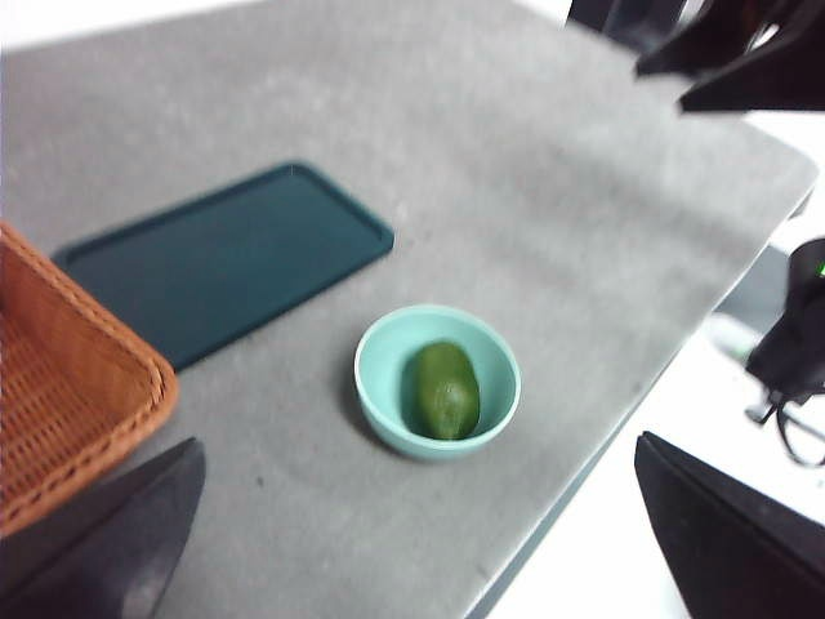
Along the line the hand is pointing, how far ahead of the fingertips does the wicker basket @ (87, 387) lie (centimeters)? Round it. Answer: 26 cm.
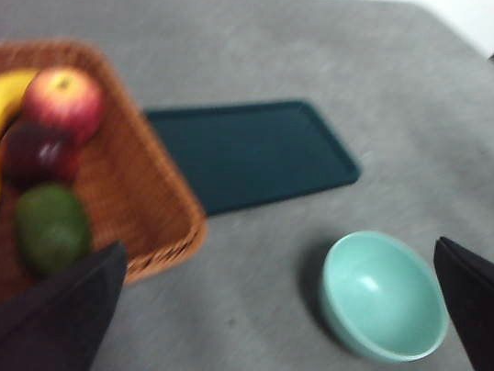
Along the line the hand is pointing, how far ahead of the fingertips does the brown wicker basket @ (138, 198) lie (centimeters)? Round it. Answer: 26 cm.
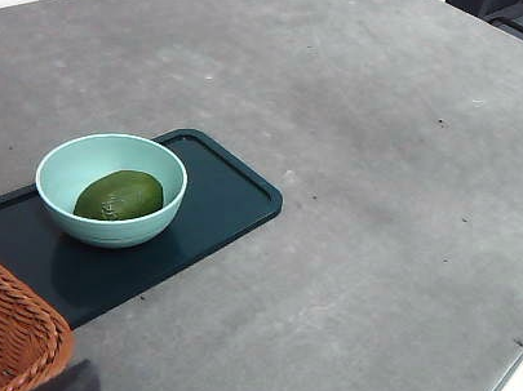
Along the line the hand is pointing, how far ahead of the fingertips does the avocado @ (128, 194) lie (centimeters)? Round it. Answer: 40 cm.
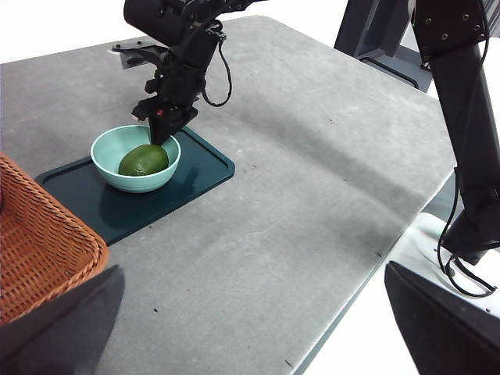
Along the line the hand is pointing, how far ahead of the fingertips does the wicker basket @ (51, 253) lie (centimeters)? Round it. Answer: 27 cm.
